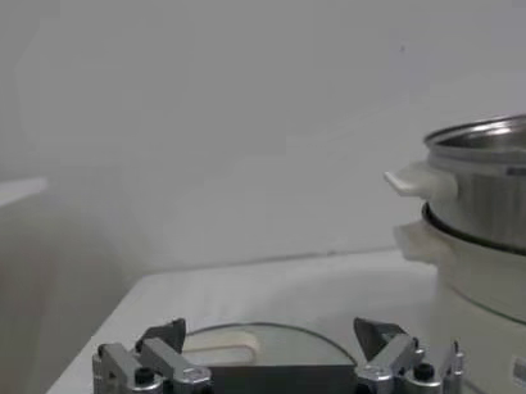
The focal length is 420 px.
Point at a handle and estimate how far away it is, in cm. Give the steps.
Pixel: (420, 181)
Edge pixels: (388, 181), (456, 181)
Size in pixels = 456 − 388 = 68 px
True size ≈ 5.4 cm
Distance = focal length × true size ÷ size in pixels = 420 × 5.4 ÷ 68 = 33.4 cm
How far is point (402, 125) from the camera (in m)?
0.678
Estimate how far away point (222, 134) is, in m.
0.709
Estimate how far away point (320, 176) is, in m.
0.714
